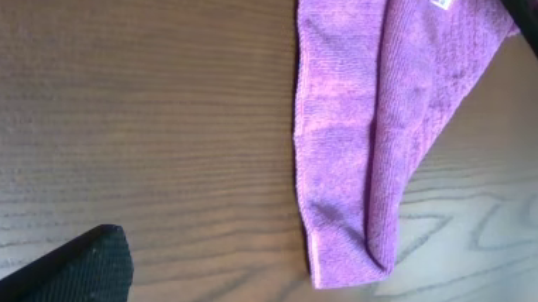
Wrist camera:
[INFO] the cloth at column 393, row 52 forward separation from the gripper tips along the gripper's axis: 210 mm
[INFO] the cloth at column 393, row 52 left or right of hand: right
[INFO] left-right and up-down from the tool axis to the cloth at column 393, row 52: right by 42 mm, down by 43 mm
